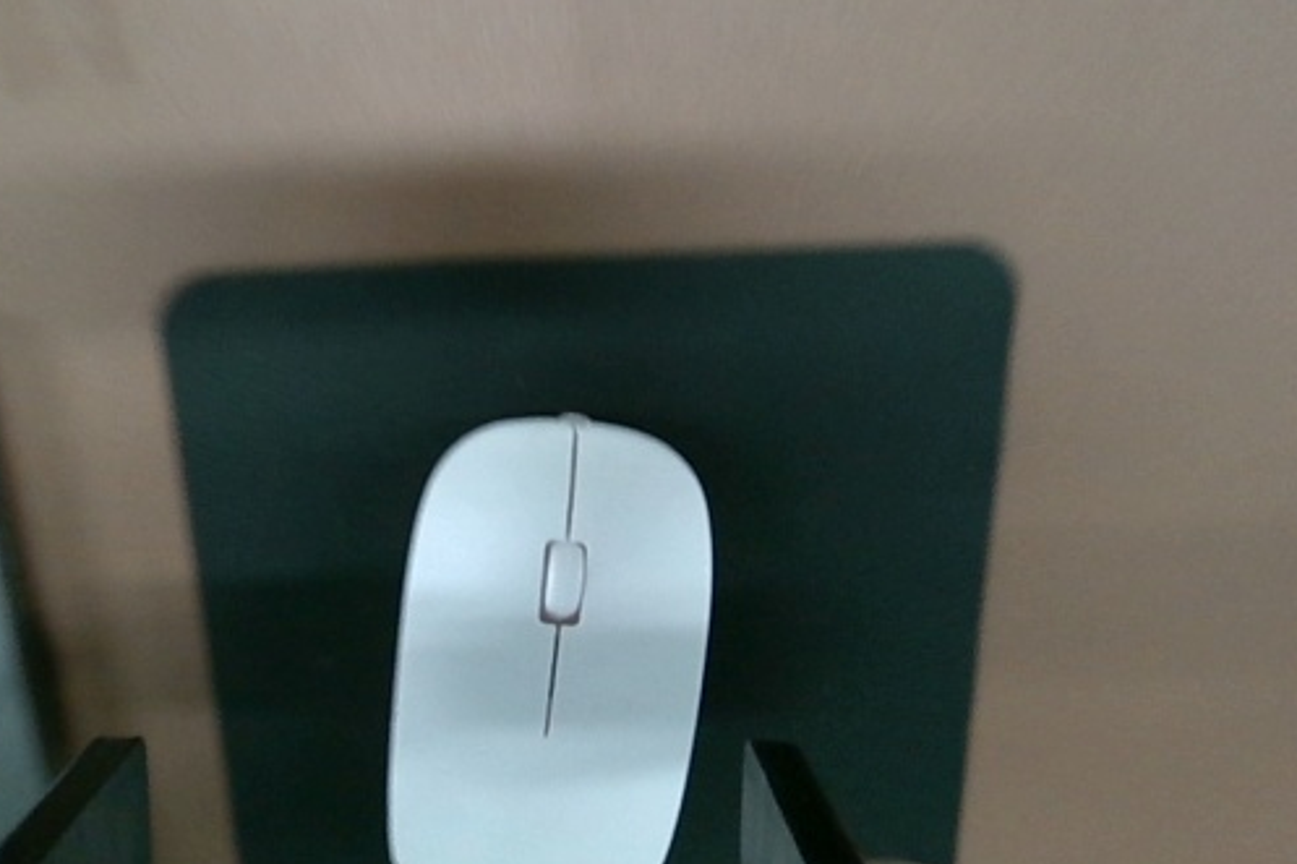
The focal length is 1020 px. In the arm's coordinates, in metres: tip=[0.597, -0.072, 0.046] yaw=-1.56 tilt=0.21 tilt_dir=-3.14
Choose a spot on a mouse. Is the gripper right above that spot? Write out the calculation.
Mouse: at (559, 565)
Spot straight below the gripper: (459, 638)
Gap right in the picture ≈ 0.020 m
Gap up in the picture ≈ 0.015 m
Picture right, in the arm's axes = (cos(yaw), sin(yaw)) = (cos(-1.56), sin(-1.56)) = (0.011, -1.000)
Picture up, in the arm's axes = (-sin(yaw), cos(yaw)) = (1.000, 0.011)
Move = gap right × picture right + gap up × picture up = 0.020 × (0.011, -1.000) + 0.015 × (1.000, 0.011) = (0.015, -0.020) m
Goal = tip + move = (0.597, -0.072) + (0.015, -0.020) = (0.612, -0.092) m
Distance to move = √(0.015² + (-0.020)²) = 0.025 m
Lined up (within 0.02 m)? 0.025 ≥ 0.02, so no
